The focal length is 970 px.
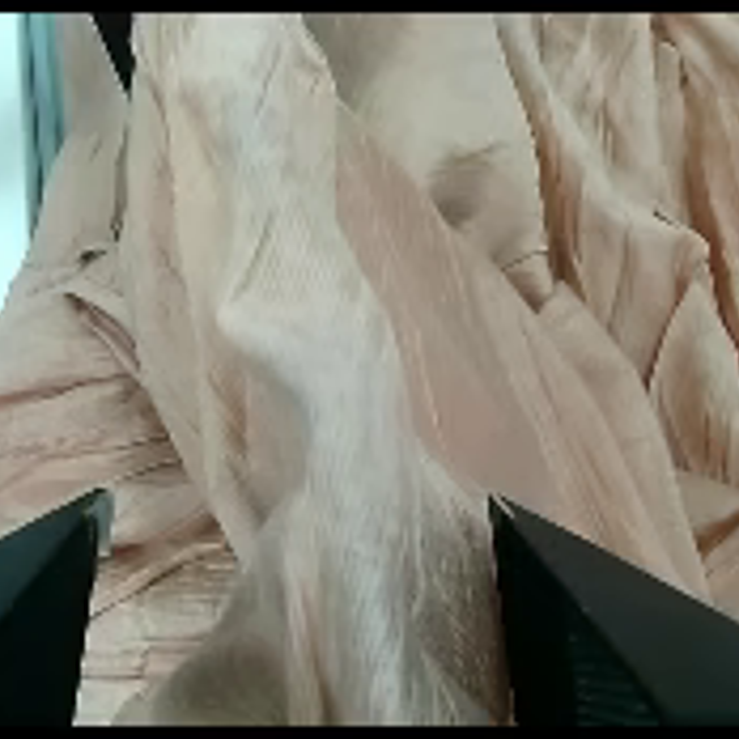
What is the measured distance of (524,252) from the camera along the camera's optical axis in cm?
41.1

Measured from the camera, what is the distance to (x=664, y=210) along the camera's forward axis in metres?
0.434

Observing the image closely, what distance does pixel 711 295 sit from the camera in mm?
401

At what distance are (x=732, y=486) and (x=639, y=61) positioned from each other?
212 mm

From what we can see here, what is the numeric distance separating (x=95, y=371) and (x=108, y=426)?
26 millimetres

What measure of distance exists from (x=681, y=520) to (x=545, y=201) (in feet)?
0.475

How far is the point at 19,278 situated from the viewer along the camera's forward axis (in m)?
0.559

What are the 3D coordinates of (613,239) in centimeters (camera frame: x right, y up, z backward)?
(9.8, 5.2, -40.4)

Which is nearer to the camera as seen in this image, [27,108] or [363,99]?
[363,99]

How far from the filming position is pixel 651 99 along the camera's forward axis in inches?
18.09

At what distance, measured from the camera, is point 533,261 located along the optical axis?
1.344 ft

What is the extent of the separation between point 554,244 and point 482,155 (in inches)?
1.87

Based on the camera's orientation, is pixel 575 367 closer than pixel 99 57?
Yes

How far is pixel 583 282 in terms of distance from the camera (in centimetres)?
40.7

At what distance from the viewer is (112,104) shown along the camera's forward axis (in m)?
0.631

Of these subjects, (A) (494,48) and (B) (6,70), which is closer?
(A) (494,48)

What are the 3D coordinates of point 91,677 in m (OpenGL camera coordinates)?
(-0.117, -0.130, -0.398)

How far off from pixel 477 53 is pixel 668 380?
0.532 ft

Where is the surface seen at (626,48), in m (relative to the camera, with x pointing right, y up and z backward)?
(0.119, 0.149, -0.475)

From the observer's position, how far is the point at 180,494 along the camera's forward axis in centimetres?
41.1

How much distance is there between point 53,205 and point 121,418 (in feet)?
0.683
